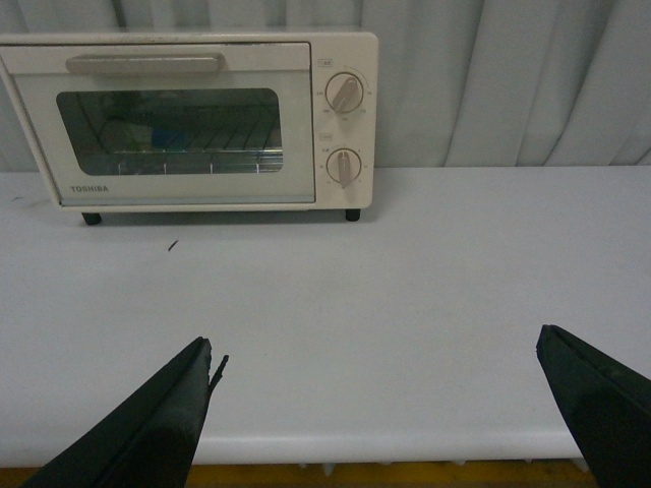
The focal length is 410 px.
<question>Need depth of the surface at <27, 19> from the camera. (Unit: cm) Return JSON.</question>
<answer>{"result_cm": 50.1}</answer>
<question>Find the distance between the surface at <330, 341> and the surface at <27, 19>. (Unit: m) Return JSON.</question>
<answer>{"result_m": 0.545}</answer>
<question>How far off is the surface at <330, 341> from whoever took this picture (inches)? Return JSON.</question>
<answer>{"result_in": 13.8}</answer>
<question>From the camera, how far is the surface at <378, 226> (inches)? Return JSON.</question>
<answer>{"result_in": 20.6}</answer>
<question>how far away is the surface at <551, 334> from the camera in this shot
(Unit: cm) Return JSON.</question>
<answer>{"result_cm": 9.6}</answer>
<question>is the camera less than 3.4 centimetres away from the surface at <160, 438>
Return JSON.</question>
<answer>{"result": false}</answer>
